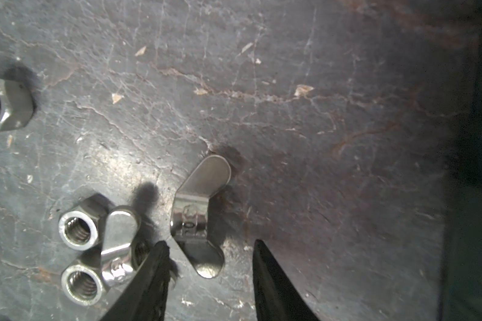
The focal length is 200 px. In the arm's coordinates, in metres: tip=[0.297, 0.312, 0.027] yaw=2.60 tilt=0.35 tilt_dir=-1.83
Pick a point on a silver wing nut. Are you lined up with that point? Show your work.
Silver wing nut: pixel (195, 214)
Spot straight below the gripper: (209, 252)
Offset right in the image ≈ -0.006 m
Offset up in the image ≈ 0.017 m
Image right, in the arm's axes = (cos(yaw), sin(yaw)) = (cos(2.60), sin(2.60)) = (-0.857, 0.516)
Image up, in the arm's axes = (-sin(yaw), cos(yaw)) = (-0.516, -0.857)
Move = offset right · image right + offset up · image up = -0.006 · (-0.857, 0.516) + 0.017 · (-0.516, -0.857) = (-0.004, -0.018) m
New position = tip + move = (0.297, 0.312) + (-0.004, -0.018) = (0.293, 0.294) m
Length of the move = √((-0.004)² + (-0.018)²) = 0.018 m
Lined up (within 0.02 m)? 0.018 < 0.02, so yes
